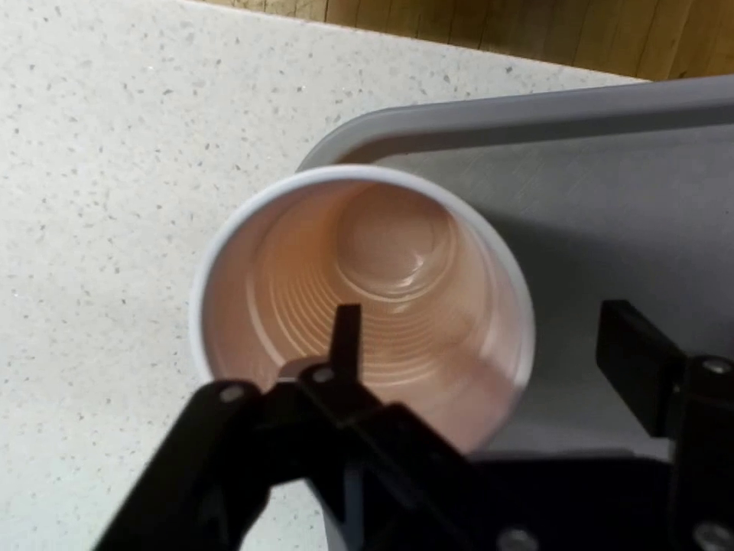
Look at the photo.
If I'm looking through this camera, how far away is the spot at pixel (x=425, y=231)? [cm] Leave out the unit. 24.5
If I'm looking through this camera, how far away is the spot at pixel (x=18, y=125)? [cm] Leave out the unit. 26.7
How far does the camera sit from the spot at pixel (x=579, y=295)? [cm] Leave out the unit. 26.1
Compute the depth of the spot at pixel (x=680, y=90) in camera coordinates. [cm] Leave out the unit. 21.6
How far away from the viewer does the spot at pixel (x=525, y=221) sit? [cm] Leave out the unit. 25.3
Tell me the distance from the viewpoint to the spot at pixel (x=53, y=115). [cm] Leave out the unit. 26.4
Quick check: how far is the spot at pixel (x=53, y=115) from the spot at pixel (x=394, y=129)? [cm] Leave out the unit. 16.2
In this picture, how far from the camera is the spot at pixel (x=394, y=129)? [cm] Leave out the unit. 23.2
